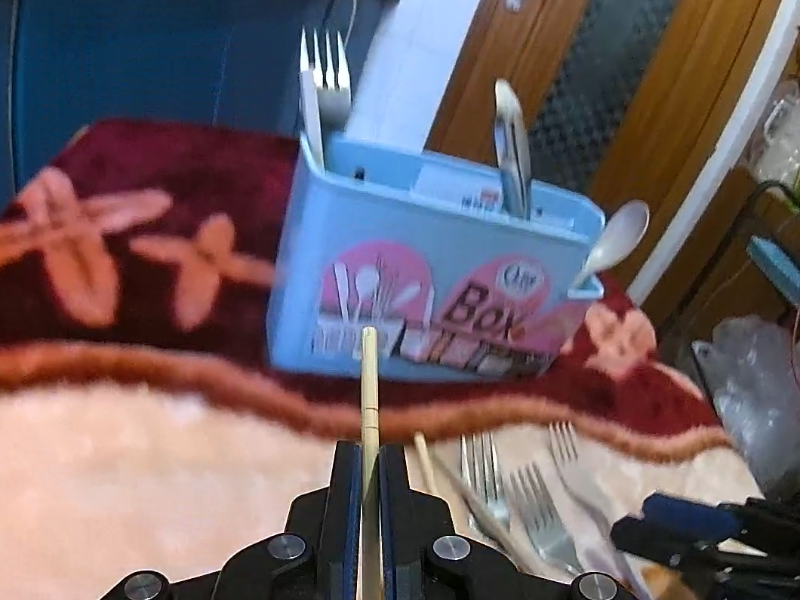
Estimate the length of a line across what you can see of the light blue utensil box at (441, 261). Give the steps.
Real size ≈ 12.5 cm
Opposite edges: (422, 380), (459, 160)
Size in pixels = √((459 − 422)² + (380 − 160)²) = 223 px
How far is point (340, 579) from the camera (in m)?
0.073
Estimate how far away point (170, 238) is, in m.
0.282
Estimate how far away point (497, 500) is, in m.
0.212
